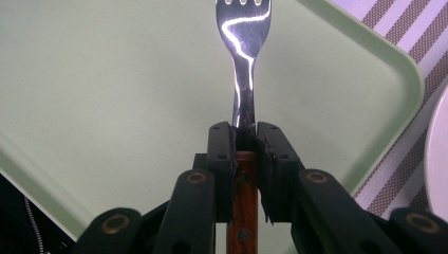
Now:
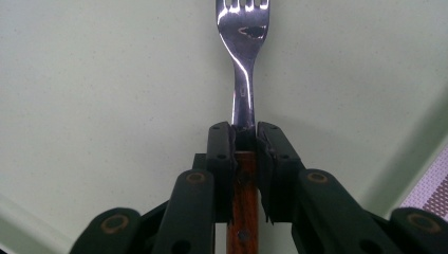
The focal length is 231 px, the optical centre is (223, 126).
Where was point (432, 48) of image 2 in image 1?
[362, 121]
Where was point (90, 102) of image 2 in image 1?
[137, 124]
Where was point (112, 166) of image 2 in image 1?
[144, 171]
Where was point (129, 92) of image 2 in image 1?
[166, 121]
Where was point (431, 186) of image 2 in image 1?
hidden
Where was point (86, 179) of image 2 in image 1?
[122, 178]
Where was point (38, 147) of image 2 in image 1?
[92, 150]
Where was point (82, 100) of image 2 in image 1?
[132, 121]
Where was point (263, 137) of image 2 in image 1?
on the gripper
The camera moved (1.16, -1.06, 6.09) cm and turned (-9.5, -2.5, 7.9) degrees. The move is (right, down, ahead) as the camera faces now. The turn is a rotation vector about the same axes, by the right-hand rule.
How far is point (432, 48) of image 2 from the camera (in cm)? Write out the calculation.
Match in image 1: (362, 121)
Lens distortion: small
With the camera's turn undone = (362, 121) rotated by (9.5, 2.5, -7.9) degrees = (375, 61)
Parallax in x = 375 − 432 = -57 px
Pixels from centre = 375 − 223 = 152 px
Depth = (focal length × move right − pixels from centre × move ahead) / parallax = (231 × 1.16 − 152 × 6.09) / (-57) = (267.96 − 925.68) / (-57) = -657.72 / (-57) = 11.5 cm
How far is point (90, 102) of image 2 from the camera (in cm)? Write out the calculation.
Match in image 1: (137, 124)
Lens distortion: small
With the camera's turn undone = (137, 124) rotated by (9.5, 2.5, -7.9) degrees = (145, 97)
Parallax in x = 145 − 90 = 55 px
Pixels from centre = 145 − 223 = -78 px
Depth = (focal length × move right − pixels from centre × move ahead) / parallax = (231 × 1.16 − (-78) × 6.09) / 55 = (267.96 − (-475.02)) / 55 = 742.98 / 55 = 13.5 cm
